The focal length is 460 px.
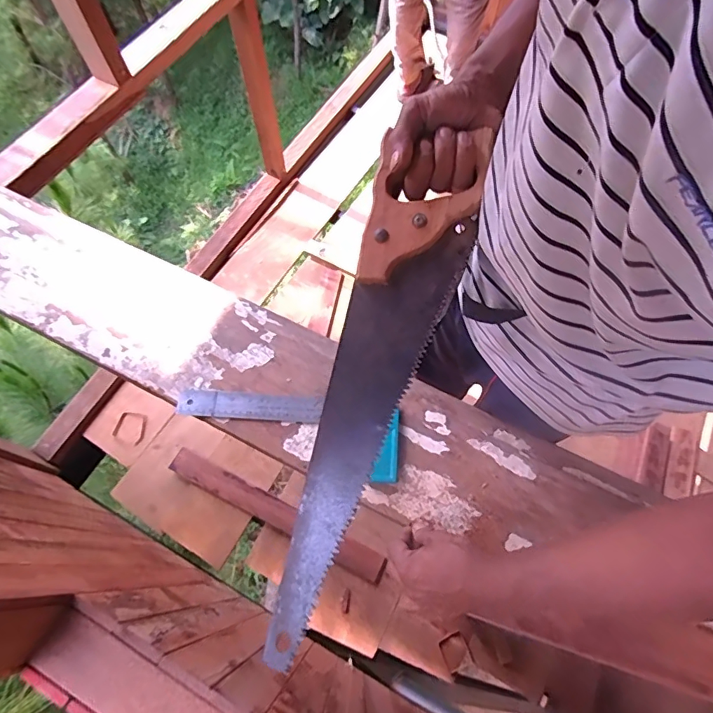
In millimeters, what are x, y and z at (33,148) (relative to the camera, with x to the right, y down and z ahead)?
(-601, -388, 890)

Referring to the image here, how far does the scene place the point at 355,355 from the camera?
41.6cm

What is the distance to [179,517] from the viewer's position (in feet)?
3.99

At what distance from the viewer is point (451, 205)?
0.40m

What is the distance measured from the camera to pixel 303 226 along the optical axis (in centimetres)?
158.9

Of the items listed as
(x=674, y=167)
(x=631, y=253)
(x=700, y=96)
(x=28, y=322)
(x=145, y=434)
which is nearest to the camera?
(x=700, y=96)

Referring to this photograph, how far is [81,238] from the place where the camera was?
75.6 cm

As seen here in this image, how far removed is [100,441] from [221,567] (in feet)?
1.64

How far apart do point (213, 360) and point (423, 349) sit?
1.233 feet

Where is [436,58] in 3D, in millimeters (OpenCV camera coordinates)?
(330, -1220, 1898)

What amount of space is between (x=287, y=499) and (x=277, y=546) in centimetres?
11.7

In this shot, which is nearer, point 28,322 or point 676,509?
point 676,509

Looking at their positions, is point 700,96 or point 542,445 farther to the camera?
point 542,445

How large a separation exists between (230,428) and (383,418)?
0.30 metres

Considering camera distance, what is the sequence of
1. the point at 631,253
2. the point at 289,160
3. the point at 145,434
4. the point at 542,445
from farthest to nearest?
the point at 289,160 → the point at 145,434 → the point at 542,445 → the point at 631,253

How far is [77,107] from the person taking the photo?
929mm

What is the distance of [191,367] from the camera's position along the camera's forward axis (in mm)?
666

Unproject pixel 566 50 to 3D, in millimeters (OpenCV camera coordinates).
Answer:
(103, -151, 225)

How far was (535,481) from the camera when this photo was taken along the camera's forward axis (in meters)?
0.59

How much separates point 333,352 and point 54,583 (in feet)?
1.45

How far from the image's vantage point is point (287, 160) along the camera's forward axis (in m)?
1.69

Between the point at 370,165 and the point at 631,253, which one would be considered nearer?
the point at 631,253

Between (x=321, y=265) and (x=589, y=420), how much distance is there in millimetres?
1162
